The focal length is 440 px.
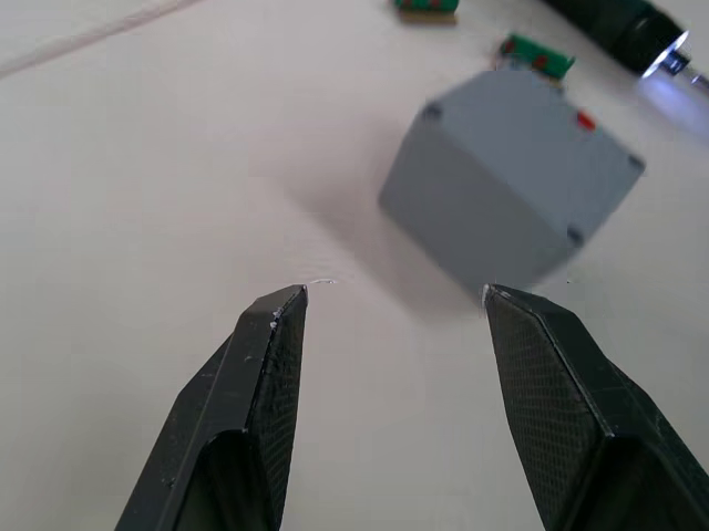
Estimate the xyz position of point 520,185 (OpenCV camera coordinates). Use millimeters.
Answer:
(61, -30, 160)

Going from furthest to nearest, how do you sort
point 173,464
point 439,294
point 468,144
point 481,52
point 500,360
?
point 481,52 → point 439,294 → point 468,144 → point 500,360 → point 173,464

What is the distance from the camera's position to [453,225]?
18.6 centimetres

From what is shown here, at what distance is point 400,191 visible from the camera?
0.196 meters

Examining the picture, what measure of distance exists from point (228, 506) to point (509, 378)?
56mm

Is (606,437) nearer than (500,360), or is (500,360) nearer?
(606,437)

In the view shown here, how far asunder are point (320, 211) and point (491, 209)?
0.271 ft

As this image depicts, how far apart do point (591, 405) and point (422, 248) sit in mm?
147

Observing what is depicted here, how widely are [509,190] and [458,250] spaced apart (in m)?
0.038

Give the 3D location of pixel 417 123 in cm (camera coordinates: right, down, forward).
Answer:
(2.5, -5.7, 17.5)

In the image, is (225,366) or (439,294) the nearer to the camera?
(225,366)

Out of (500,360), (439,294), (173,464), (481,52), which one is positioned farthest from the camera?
(481,52)

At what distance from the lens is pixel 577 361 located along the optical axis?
64 mm

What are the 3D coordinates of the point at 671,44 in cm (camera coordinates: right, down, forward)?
(24.3, -17.0, 33.0)

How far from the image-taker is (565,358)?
0.212 ft

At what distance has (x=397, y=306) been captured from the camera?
0.195m

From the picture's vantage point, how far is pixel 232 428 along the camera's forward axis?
5.6cm

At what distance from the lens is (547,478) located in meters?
0.069

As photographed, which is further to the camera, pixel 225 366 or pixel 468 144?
pixel 468 144

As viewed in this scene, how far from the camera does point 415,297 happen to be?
0.658 feet

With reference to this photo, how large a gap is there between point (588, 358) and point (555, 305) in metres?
0.015

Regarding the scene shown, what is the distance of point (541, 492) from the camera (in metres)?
0.071

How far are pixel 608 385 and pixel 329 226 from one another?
0.161 meters
